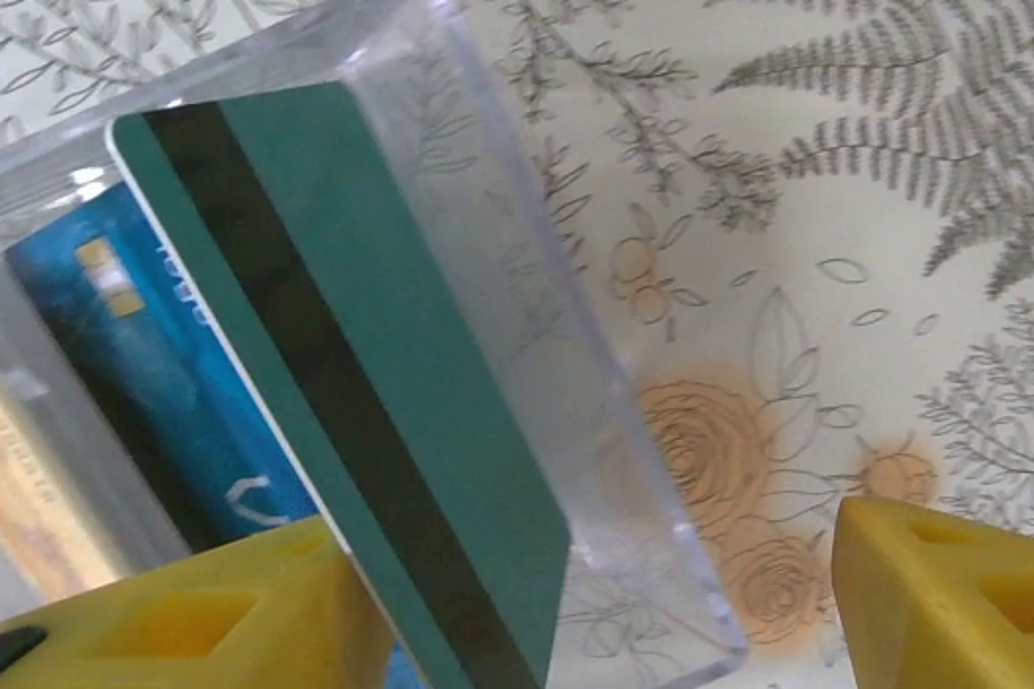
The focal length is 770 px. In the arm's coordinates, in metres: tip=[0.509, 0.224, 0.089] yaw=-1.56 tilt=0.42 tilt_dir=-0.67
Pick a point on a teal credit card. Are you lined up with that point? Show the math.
Teal credit card: pixel (467, 603)
Going straight down, the gripper lands at: (525, 379)
Gap right in the picture ~ -0.019 m
Gap up in the picture ~ -0.005 m
Picture right, in the arm's axes = (cos(yaw), sin(yaw)) = (cos(-1.56), sin(-1.56)) = (0.011, -1.000)
Picture up, in the arm's axes = (-sin(yaw), cos(yaw)) = (1.000, 0.011)
Move = gap right * picture right + gap up * picture up = -0.019 * (0.011, -1.000) + (-0.005) * (1.000, 0.011) = (-0.005, 0.019) m
Target = tip + move = (0.509, 0.224) + (-0.005, 0.019) = (0.504, 0.243) m
Length of the move = sqrt((-0.005)**2 + 0.019**2) = 0.01965 m
Lined up (within 0.02 m)? 0.01965 < 0.02, so yes
